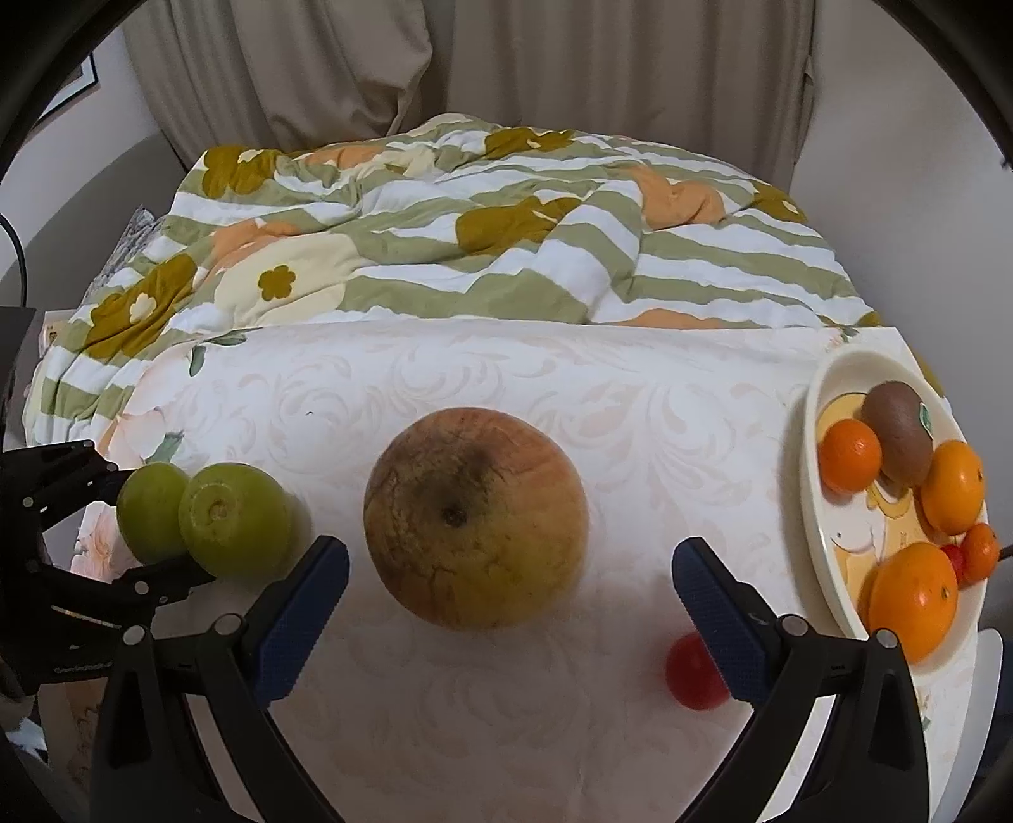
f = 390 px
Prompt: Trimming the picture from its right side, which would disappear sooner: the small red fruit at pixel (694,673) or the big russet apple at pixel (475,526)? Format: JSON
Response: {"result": "the small red fruit"}

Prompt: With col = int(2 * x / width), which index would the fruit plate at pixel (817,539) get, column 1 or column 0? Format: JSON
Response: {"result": "column 1"}

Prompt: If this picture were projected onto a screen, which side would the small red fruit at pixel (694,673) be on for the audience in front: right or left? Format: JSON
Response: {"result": "right"}

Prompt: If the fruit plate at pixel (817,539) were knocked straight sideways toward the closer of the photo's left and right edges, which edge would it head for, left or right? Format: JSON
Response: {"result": "right"}

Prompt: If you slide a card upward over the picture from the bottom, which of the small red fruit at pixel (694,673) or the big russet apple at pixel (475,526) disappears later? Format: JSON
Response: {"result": "the big russet apple"}

